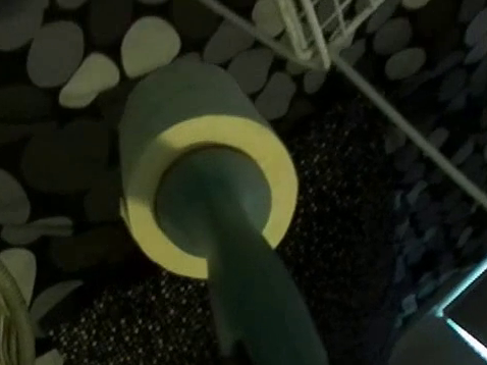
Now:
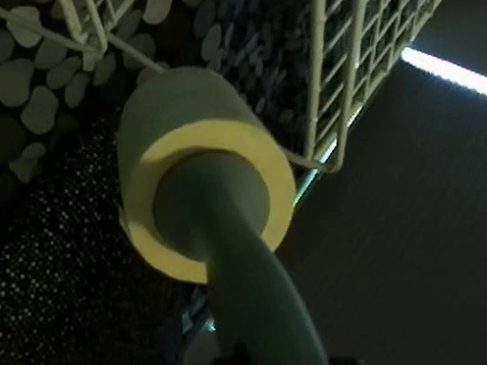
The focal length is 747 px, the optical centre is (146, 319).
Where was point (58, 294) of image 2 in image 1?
hidden
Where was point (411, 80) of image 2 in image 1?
out of view
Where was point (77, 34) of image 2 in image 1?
[303, 54]
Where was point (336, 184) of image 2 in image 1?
out of view
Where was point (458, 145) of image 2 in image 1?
out of view
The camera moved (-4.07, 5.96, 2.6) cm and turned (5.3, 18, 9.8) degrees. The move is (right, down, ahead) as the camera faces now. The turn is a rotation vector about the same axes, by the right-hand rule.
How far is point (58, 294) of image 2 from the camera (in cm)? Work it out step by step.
Same point in image 1: hidden, so can't triangulate
Depth by eye ≈ 78.6 cm
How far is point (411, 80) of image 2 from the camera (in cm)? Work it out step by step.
Same point in image 1: out of view, so can't triangulate
Depth by eye ≈ 161.0 cm
